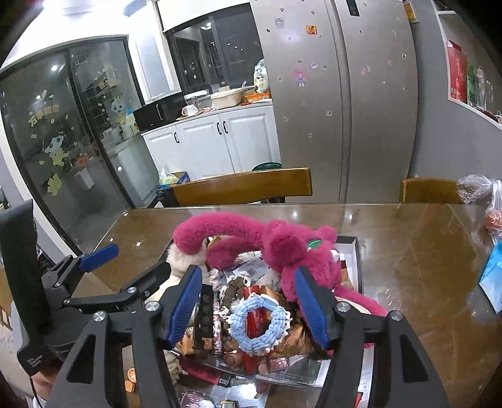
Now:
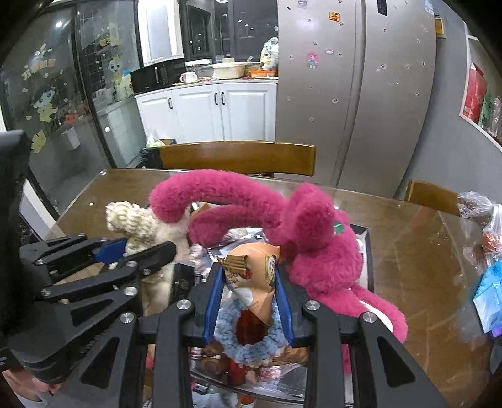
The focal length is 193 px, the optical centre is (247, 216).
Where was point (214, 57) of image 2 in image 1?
[211, 87]
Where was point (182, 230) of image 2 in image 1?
[201, 259]
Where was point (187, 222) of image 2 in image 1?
[205, 252]
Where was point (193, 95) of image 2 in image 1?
[197, 128]
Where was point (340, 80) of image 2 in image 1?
[330, 92]
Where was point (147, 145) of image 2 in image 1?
[161, 180]
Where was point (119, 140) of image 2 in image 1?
[132, 178]
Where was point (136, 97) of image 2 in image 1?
[143, 135]
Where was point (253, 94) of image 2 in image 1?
[254, 119]
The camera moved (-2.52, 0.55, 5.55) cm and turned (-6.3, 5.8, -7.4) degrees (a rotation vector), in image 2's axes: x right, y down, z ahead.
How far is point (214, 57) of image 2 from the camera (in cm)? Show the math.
Match in image 1: (211, 87)
Lens distortion: too large to triangulate
Depth by eye: about 137.3 cm
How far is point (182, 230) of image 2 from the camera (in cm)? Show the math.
Match in image 1: (201, 259)
Lens distortion: small
Without the rotation = (201, 259) rotated by (6.3, -5.8, 7.4) degrees = (177, 231)
Disparity in x = 177 - 182 = -5 px, too small to triangulate
Depth by eye: about 20.1 cm
